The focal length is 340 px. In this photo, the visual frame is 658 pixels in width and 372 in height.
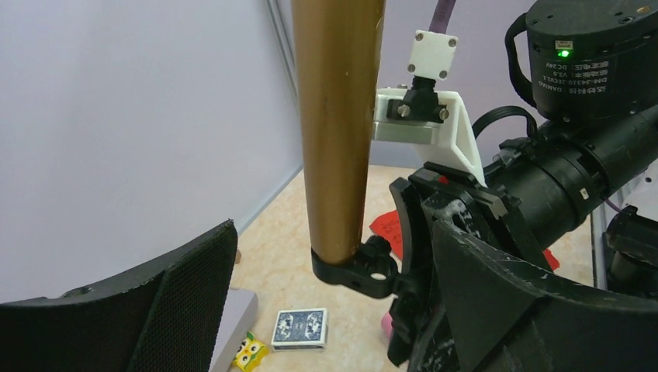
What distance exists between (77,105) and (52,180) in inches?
4.89

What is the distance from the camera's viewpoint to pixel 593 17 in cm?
14.5

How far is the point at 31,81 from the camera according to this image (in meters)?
0.476

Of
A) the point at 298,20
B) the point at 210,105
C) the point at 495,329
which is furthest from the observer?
the point at 210,105

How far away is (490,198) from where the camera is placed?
157mm

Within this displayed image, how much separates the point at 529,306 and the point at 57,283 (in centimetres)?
68.3

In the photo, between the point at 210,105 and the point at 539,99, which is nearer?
the point at 539,99

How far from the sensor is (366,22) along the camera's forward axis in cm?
11.5

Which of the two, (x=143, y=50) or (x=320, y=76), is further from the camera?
(x=143, y=50)

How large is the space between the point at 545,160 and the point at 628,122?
0.047m

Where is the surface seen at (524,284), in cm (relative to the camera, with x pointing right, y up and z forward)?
(4.5, -2.4, 7.9)

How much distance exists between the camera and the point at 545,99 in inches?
7.04

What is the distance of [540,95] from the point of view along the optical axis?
18.1cm

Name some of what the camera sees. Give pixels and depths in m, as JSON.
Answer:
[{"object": "blue playing-card deck", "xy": [300, 328], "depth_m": 0.557}, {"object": "yellow owl toy", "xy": [250, 353], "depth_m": 0.540}]

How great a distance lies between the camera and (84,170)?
54.7 cm

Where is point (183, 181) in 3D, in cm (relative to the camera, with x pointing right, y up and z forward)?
(-32.0, 0.9, 70.9)

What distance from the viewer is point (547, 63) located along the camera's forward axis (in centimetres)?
16.1

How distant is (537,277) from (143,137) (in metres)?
0.688
